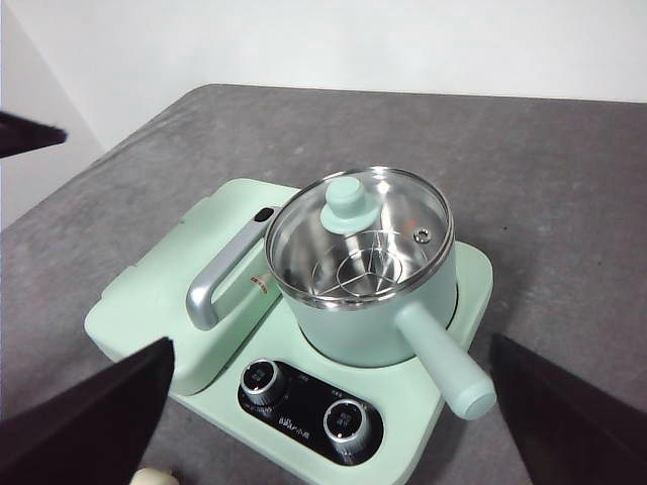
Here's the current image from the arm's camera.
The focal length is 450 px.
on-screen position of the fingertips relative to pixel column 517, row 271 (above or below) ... Below
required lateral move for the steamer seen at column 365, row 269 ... Right
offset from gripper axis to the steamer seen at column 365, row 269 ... Right 3 cm; down 9 cm
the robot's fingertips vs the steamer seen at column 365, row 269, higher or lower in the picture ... Lower
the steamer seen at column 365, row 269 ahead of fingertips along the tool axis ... 25 cm
